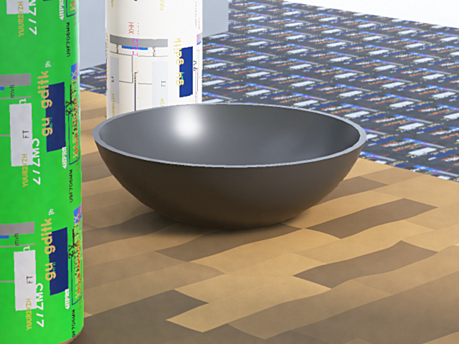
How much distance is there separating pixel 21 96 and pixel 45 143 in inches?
0.75

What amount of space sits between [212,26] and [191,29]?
5.006 metres

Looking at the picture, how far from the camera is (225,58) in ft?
17.524

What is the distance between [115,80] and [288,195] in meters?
0.199

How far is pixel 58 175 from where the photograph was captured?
0.514 meters

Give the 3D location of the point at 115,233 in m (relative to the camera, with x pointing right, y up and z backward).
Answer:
(-0.051, -0.027, -0.671)

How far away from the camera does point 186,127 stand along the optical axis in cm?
74.8

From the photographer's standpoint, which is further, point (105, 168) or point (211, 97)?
point (211, 97)

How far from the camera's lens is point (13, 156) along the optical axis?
0.503 metres

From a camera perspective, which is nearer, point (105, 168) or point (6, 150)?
point (6, 150)

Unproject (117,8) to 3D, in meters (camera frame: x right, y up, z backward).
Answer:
(-0.060, 0.088, -0.808)

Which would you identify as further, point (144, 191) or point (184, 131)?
point (184, 131)

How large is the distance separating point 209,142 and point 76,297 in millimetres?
227

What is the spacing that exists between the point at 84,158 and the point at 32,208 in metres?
0.289

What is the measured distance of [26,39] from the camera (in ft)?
1.623

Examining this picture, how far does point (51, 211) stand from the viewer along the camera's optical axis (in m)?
0.515

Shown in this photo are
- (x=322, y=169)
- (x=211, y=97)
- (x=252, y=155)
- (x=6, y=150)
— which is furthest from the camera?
(x=211, y=97)

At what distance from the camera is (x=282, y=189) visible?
2.125ft

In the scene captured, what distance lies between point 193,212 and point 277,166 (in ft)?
0.152

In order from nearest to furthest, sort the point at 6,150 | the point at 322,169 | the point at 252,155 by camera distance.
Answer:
the point at 6,150
the point at 322,169
the point at 252,155

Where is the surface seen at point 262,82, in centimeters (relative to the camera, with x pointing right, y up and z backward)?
(11.0, 29.3, -493.3)

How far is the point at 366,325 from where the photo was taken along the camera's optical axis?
56.2 centimetres

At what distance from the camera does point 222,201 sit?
2.123 ft
